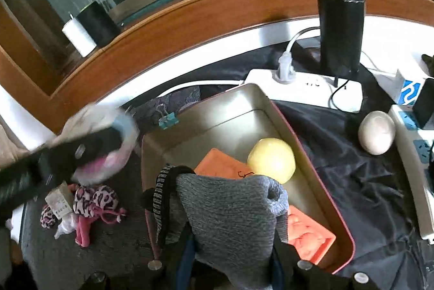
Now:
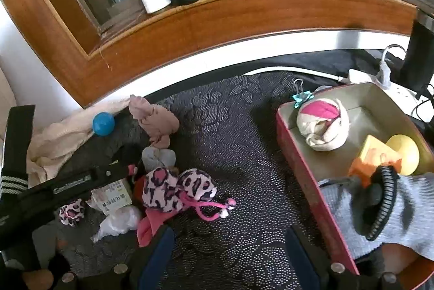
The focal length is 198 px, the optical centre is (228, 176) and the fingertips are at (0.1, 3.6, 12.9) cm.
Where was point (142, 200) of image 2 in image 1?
[73, 209]
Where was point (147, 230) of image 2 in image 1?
[81, 230]
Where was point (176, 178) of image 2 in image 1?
[89, 193]
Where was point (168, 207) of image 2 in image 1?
[86, 214]
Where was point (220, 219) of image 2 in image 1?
[117, 223]
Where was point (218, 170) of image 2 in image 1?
[123, 185]
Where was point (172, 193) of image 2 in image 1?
[87, 204]
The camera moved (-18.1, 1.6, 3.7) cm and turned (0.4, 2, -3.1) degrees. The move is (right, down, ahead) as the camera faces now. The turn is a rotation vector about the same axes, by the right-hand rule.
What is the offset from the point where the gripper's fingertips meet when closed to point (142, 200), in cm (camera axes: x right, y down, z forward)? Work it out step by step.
In image 1: (73, 209)
Lens distortion: too large to triangulate
Depth by eye ≈ 24.3 cm
Right of the camera ≈ -11.4 cm
Down from the camera ≈ 3.2 cm
Offset = (right, down, depth) - fingertips = (-11.4, 3.2, 24.3) - (0.1, 3.6, 12.9) = (-11.5, -0.4, 11.4) cm
Between the fingers? no
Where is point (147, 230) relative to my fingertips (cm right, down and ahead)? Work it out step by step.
In image 1: (81, 230)
Lens distortion: too large to triangulate
Depth by eye ≈ 23.3 cm
Right of the camera ≈ -10.4 cm
Down from the camera ≈ 6.9 cm
Offset = (right, down, depth) - fingertips = (-10.4, 6.9, 23.3) - (0.1, 3.6, 12.9) = (-10.5, 3.3, 10.4) cm
Between the fingers? no
